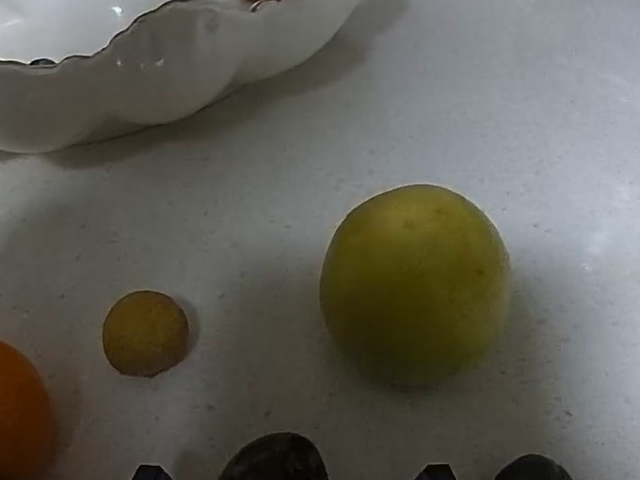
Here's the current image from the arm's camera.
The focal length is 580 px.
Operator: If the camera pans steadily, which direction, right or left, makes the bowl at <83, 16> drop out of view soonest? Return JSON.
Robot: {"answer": "right"}
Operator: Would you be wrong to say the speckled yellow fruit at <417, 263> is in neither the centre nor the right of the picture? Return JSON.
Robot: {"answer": "yes"}
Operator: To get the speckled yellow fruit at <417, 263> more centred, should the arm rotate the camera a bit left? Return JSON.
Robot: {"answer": "no"}
